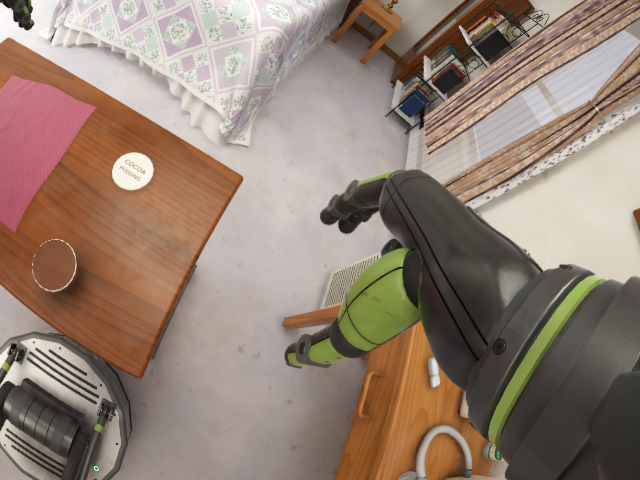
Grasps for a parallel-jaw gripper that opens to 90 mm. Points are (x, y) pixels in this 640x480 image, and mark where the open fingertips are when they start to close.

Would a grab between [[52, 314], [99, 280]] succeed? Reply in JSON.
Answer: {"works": false, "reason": "slips"}

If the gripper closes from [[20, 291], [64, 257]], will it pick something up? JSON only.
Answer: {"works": false, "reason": "finger_hits_object"}

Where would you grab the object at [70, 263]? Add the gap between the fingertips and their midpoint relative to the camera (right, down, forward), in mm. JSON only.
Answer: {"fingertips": [[44, 297], [77, 244]], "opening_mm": 88, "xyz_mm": [-346, 41, 273]}

